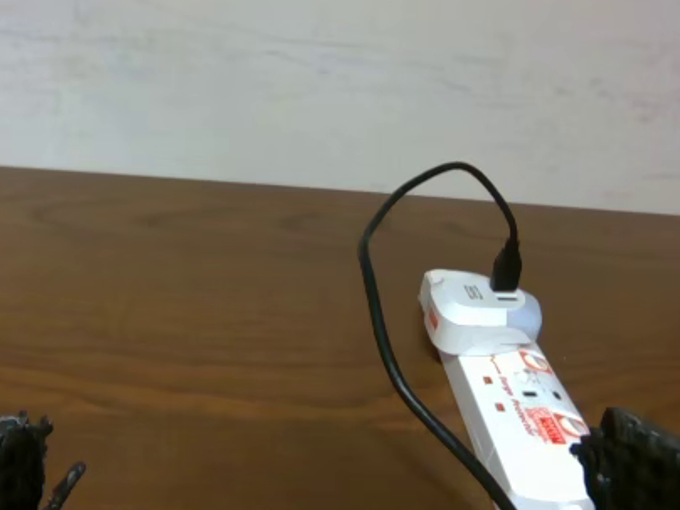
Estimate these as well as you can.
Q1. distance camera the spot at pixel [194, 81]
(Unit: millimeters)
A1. 563 millimeters.

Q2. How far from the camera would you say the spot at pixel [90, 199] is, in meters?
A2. 0.543 meters.

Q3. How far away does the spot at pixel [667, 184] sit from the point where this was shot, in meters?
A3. 0.665 meters.

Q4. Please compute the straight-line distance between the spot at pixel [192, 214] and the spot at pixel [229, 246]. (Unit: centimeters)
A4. 7.4 centimeters.

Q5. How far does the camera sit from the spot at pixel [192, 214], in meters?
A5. 0.533 meters.

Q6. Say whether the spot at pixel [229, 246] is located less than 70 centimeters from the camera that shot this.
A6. Yes.

